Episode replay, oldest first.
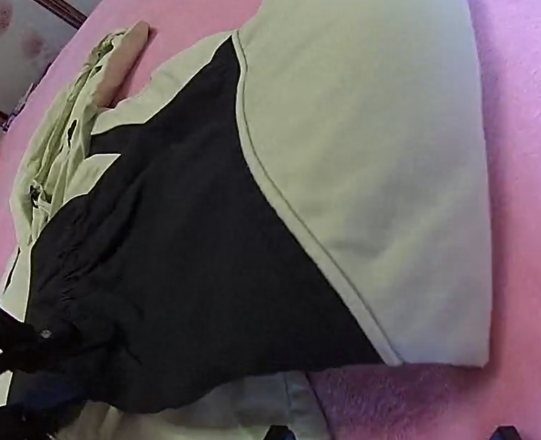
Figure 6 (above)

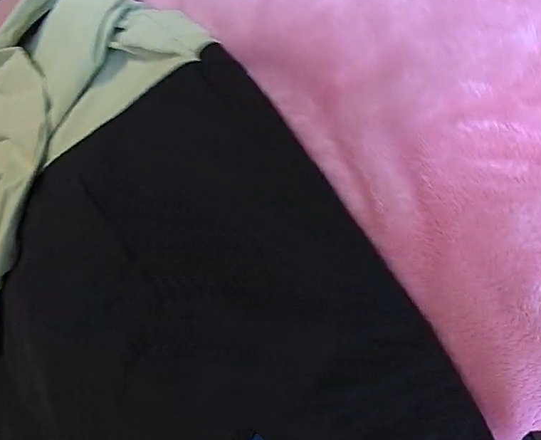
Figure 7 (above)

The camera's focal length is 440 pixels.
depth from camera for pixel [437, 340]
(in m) 0.123 meters
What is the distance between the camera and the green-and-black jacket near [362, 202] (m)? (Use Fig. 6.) 0.132 meters
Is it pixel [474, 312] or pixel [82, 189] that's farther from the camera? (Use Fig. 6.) pixel [82, 189]
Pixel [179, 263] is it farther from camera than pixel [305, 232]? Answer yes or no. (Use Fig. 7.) yes
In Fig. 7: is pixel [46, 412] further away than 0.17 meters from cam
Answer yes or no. yes
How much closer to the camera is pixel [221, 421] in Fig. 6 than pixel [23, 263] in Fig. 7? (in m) 0.103 meters
